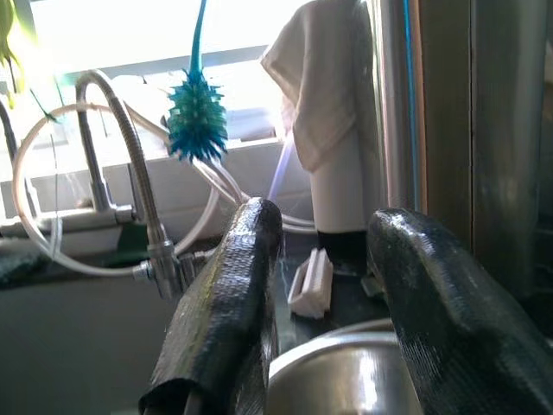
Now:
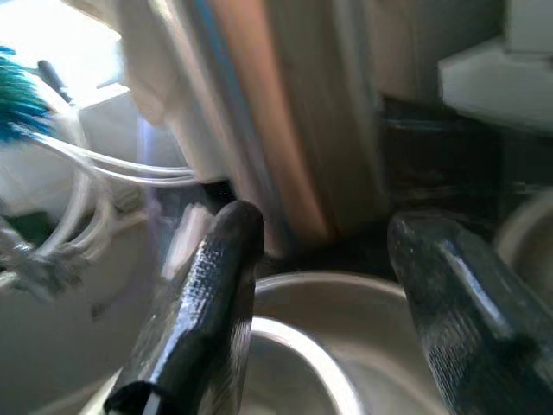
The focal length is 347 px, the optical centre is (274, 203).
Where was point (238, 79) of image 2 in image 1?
[425, 139]
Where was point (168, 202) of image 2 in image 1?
[282, 248]
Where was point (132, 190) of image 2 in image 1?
hidden
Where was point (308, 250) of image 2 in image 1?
hidden
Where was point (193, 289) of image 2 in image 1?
on the gripper
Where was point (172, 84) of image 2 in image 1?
[333, 143]
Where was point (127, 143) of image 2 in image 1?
[258, 189]
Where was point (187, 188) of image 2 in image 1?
[300, 241]
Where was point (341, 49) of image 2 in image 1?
[518, 134]
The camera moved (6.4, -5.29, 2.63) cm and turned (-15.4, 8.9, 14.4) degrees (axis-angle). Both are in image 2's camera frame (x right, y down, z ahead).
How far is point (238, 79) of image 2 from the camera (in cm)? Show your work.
Same point in image 1: (425, 139)
Lens distortion: small
Corrected for the turn = (425, 139) rotated by (15.4, -8.9, -14.4) degrees = (343, 10)
Disparity in x = 343 − 238 = 105 px
Pixels from centre = 343 − 274 = 69 px
Depth = (focal length × move right − pixels from centre × move ahead) ÷ disparity = (347 × 6.4 − 69 × 2.63) ÷ 105 = (2220.8 − 181.47) ÷ 105 = 2039.33 ÷ 105 = 19.4 cm
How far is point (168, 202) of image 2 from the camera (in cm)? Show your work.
Same point in image 1: (282, 248)
Lens distortion: small
Corrected for the turn = (282, 248) rotated by (15.4, -8.9, -14.4) degrees = (227, 158)
Disparity in x = 227 − 168 = 59 px
Pixels from centre = 227 − 274 = -47 px
Depth = (focal length × move right − pixels from centre × move ahead) ÷ disparity = (347 × 6.4 − (-47) × 2.63) ÷ 59 = (2220.8 − (-123.61)) ÷ 59 = 2344.41 ÷ 59 = 39.7 cm
